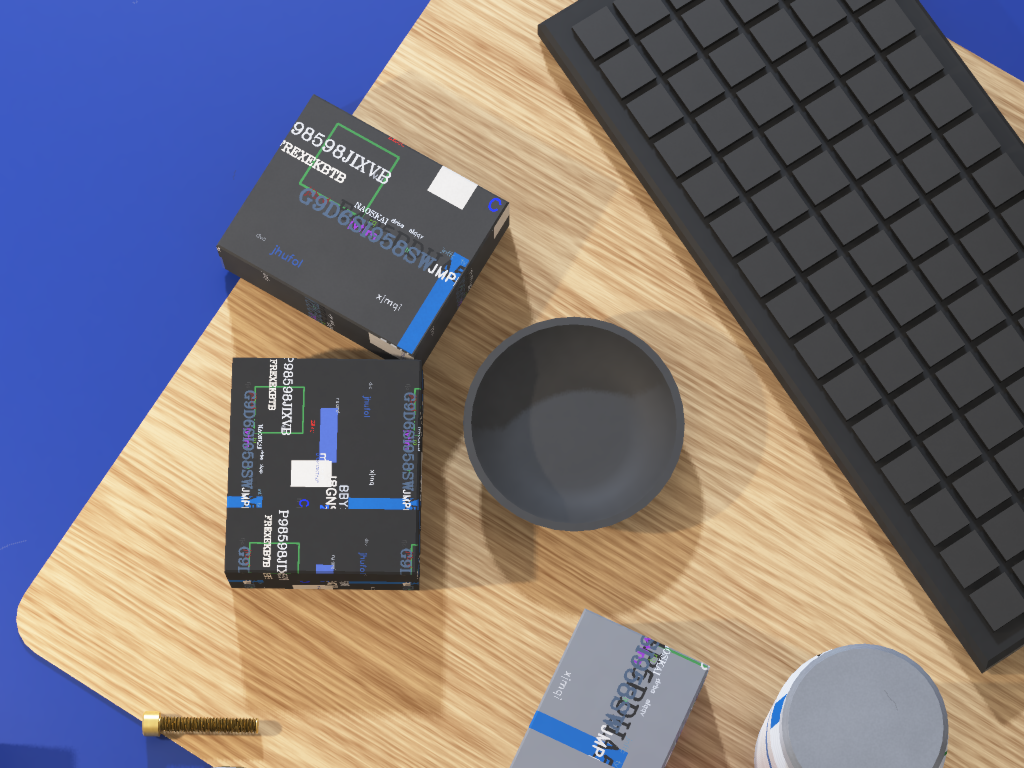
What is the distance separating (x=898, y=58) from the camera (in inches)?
45.80

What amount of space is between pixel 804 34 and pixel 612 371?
15.3cm

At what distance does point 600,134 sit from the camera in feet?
3.849

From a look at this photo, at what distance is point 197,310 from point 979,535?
30.8cm

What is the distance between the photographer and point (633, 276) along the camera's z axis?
115.8cm

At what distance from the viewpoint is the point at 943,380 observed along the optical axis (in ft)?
3.707

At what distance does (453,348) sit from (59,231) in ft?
0.523

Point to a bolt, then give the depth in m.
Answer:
[195, 724], 1.106 m

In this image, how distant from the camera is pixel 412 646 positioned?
1.121 meters

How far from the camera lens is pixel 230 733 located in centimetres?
111.2

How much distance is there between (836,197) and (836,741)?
236 mm

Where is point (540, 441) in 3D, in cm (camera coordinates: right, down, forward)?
(1.1, 2.2, 113.7)

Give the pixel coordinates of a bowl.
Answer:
(573, 424)

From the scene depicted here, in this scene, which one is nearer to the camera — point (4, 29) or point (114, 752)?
point (114, 752)

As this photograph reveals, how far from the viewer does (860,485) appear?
1124mm

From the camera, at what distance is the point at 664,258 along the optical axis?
3.806 ft

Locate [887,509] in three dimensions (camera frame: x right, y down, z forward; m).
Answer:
(0.139, 0.047, 1.120)
